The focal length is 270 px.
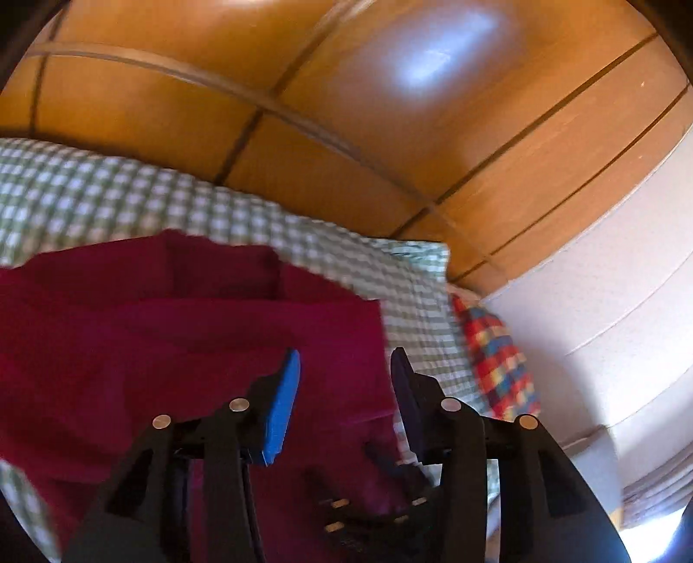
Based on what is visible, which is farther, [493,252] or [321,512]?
[493,252]

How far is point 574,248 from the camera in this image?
723mm

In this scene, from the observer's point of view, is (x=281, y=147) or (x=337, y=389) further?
(x=281, y=147)

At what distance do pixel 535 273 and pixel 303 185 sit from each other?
0.944 meters

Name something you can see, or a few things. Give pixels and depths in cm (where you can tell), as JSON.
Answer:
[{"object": "multicoloured checked cloth", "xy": [498, 364], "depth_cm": 57.0}, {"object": "white wall", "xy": [607, 282]}]

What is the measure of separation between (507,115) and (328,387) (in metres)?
0.515

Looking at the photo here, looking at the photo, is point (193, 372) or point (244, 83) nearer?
point (193, 372)

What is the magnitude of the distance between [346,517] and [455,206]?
1.873 feet

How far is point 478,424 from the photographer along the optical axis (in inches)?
2.57

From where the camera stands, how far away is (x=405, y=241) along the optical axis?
59.1 centimetres

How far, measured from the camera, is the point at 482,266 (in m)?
0.803

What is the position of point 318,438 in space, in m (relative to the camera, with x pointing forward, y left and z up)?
(0.229, 0.028, -0.145)

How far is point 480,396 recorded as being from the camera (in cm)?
50.5

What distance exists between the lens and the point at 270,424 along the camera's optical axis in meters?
0.072

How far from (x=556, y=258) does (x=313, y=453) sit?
104.0 cm

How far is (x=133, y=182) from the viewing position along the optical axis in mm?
222

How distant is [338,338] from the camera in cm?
29.0

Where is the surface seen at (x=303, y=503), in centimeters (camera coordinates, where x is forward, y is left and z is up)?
(17.7, 3.8, -18.9)
